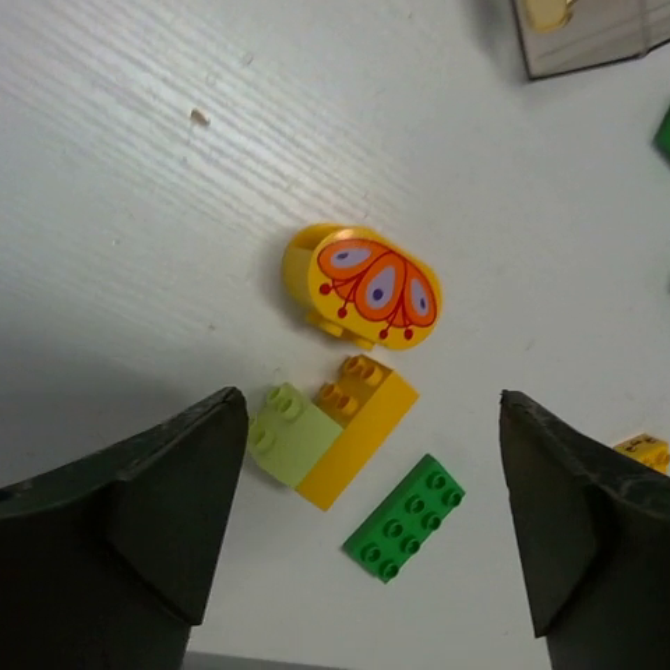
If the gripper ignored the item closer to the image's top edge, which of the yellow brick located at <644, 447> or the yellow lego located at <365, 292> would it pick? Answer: the yellow brick
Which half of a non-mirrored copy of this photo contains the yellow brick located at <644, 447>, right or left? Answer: right
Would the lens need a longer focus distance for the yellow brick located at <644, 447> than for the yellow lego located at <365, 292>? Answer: yes
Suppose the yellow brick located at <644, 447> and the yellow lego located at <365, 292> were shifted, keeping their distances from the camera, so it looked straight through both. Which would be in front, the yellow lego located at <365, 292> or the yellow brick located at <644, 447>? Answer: the yellow lego
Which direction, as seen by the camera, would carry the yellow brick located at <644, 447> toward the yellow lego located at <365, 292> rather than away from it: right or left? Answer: left
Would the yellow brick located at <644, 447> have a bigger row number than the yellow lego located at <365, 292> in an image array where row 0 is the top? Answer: yes
